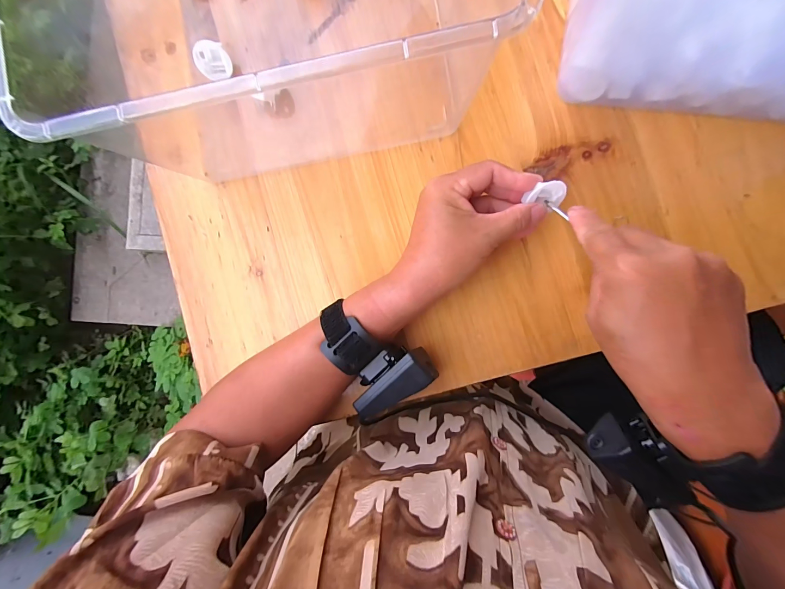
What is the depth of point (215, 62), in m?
0.310
